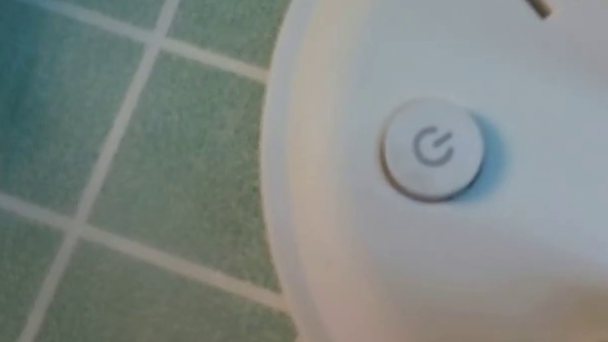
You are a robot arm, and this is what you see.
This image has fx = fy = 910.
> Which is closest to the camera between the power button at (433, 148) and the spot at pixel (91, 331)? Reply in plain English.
Between the power button at (433, 148) and the spot at pixel (91, 331), the one closer to the camera is the power button at (433, 148).
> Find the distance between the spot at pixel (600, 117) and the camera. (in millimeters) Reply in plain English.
The spot at pixel (600, 117) is at a depth of 131 millimeters.
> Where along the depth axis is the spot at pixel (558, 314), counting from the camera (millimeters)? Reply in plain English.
The depth of the spot at pixel (558, 314) is 127 millimeters.
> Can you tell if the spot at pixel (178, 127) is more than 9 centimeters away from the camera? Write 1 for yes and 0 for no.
1
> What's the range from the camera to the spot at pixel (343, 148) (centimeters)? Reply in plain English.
The depth of the spot at pixel (343, 148) is 13.4 centimeters.
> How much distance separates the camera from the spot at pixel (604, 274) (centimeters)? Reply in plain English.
Relative to the camera, the spot at pixel (604, 274) sits at a depth of 12.7 centimeters.
